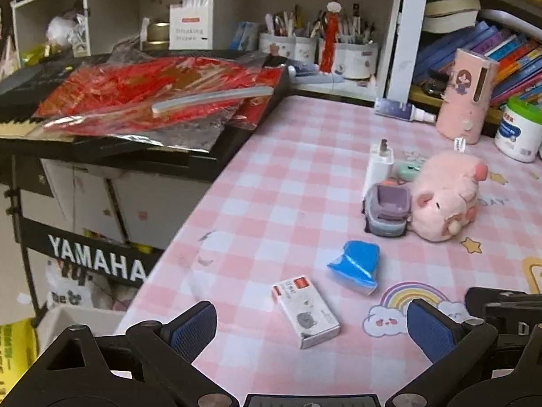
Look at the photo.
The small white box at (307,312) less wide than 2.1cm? no
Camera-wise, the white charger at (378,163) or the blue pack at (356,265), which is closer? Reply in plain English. The closer one is the blue pack.
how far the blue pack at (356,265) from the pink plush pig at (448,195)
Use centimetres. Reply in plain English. Around 12.7cm.
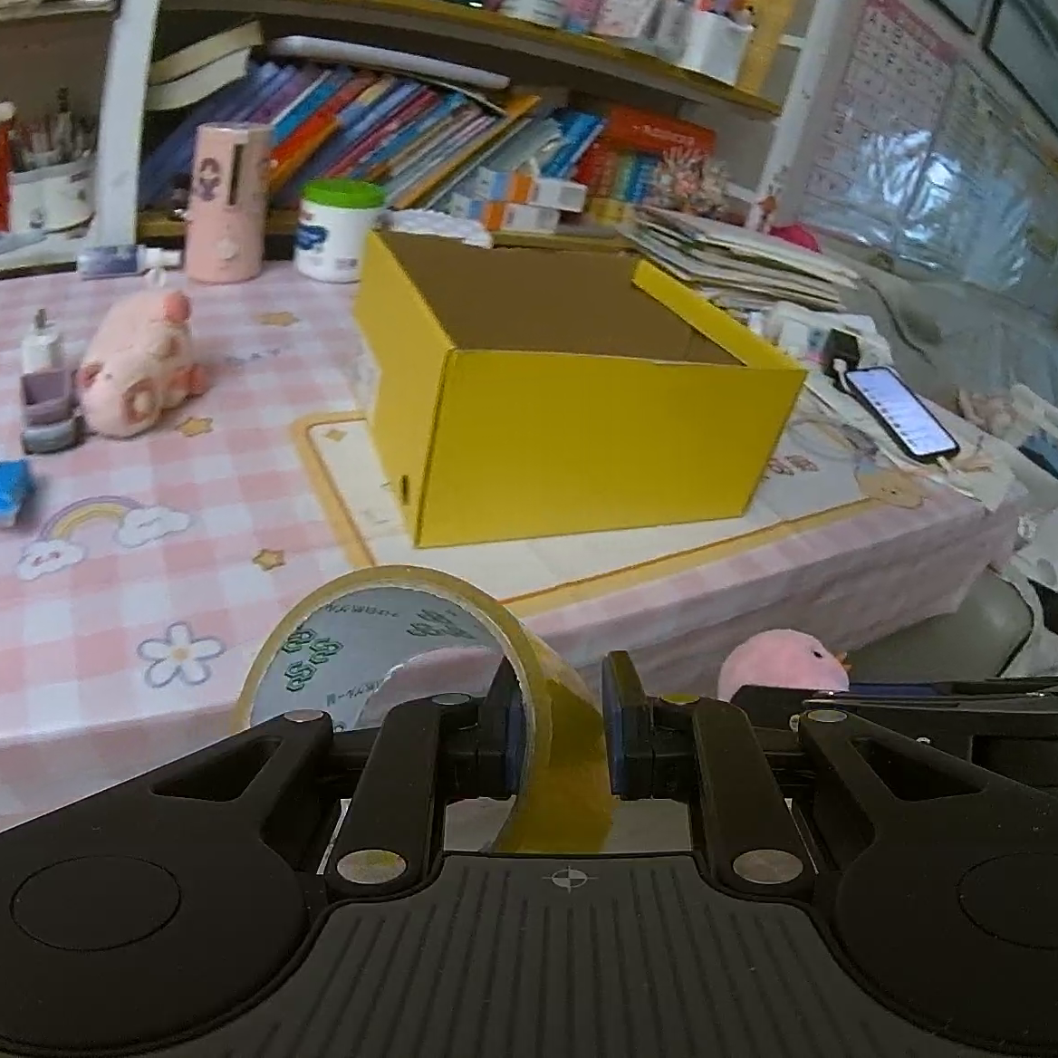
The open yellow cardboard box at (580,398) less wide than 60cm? yes
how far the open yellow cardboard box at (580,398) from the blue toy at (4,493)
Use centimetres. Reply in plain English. Around 32.4cm.
